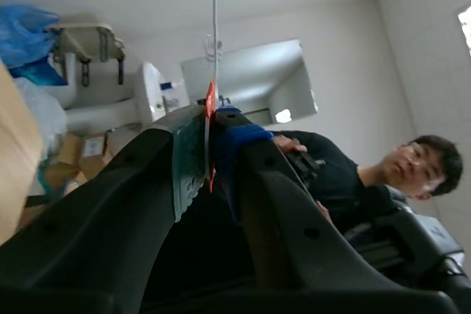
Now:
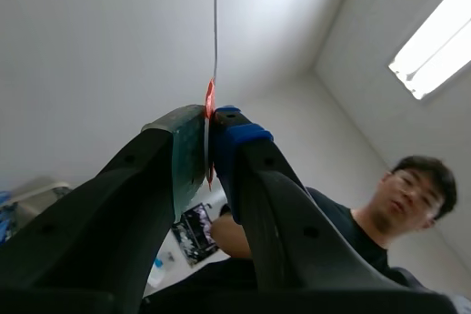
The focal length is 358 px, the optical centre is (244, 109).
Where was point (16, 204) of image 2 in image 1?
[62, 30]
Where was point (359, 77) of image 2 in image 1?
[422, 19]
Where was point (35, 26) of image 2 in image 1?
out of view
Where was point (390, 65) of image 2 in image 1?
[460, 15]
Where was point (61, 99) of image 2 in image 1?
out of view
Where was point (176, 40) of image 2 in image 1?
out of view
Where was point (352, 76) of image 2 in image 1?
[415, 16]
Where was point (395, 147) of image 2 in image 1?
[427, 101]
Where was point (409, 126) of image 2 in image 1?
[450, 83]
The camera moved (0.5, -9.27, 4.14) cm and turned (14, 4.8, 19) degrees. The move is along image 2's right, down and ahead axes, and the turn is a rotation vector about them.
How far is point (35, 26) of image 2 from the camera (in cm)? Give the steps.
Match in image 1: out of view, so can't triangulate
Depth by eye ≈ 111.2 cm
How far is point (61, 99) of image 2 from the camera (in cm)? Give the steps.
Match in image 1: out of view, so can't triangulate
Depth by eye ≈ 148.7 cm
